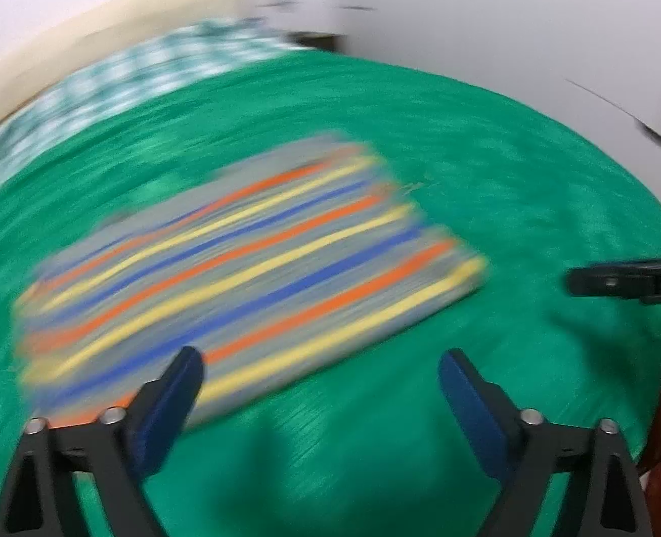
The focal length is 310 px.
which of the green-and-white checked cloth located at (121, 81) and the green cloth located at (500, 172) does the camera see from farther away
green-and-white checked cloth
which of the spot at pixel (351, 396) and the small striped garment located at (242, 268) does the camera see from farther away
small striped garment located at (242, 268)
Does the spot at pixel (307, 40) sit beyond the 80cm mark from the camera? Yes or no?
yes
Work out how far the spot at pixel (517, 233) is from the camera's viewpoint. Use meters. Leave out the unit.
0.254
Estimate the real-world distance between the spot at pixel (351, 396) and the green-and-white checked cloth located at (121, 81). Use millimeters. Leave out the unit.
1366
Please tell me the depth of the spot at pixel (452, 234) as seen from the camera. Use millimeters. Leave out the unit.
253
